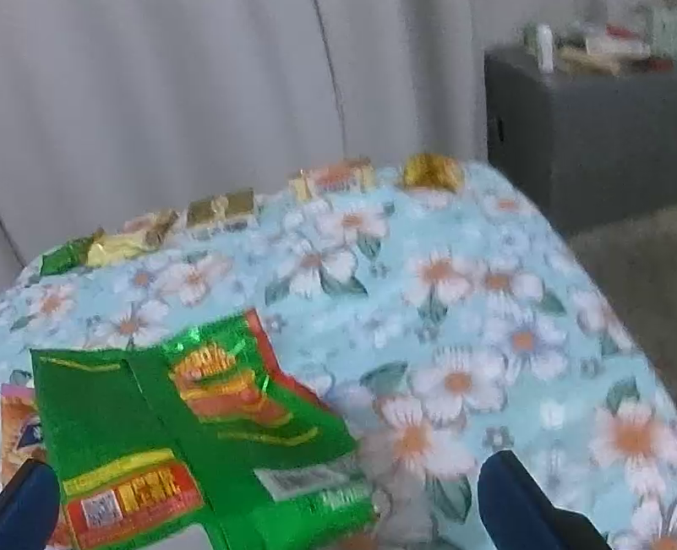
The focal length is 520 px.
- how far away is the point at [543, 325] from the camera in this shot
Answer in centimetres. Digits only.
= 35.4
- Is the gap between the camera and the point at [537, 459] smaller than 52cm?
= Yes.
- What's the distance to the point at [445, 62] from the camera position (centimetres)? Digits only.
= 115.7
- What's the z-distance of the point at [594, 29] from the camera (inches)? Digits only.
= 46.8
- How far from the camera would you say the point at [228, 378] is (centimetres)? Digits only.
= 34.7
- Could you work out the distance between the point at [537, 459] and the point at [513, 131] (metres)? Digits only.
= 1.130
